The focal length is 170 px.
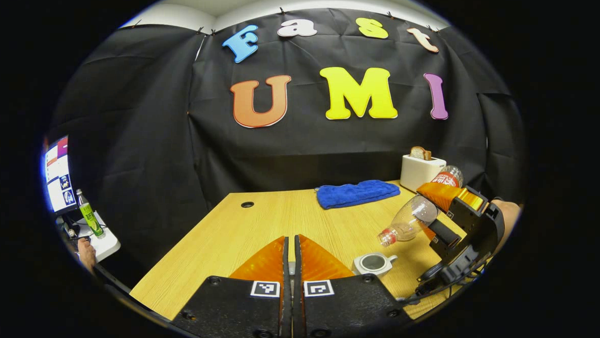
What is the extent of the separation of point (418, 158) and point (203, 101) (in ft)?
3.464

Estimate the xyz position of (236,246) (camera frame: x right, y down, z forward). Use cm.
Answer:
(-15.9, 22.4, 35.0)

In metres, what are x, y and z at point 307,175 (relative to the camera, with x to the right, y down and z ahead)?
(0.033, 0.035, 0.731)

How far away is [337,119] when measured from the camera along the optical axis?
0.670 m

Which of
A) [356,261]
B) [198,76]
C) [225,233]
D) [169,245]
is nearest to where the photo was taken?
[356,261]

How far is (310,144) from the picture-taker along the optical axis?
698 millimetres

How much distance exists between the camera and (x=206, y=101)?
2.192 feet

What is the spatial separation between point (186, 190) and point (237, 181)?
279mm

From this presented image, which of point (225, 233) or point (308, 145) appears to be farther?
point (308, 145)

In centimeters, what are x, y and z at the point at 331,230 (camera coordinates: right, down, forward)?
(8.9, 19.3, 42.0)

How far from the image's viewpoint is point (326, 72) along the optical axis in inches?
24.32

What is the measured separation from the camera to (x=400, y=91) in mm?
581

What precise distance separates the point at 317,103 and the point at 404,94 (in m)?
0.436

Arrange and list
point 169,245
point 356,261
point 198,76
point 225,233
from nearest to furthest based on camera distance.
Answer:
point 356,261
point 225,233
point 169,245
point 198,76

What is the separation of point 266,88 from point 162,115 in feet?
1.731

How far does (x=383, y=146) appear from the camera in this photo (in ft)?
2.179

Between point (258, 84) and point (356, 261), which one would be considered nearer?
point (356, 261)

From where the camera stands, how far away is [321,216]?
0.504m

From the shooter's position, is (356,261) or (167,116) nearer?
(356,261)

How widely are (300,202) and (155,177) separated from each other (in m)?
0.659

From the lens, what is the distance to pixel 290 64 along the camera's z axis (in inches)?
25.39

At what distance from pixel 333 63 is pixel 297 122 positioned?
38.6cm

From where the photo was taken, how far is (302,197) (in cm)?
66.5
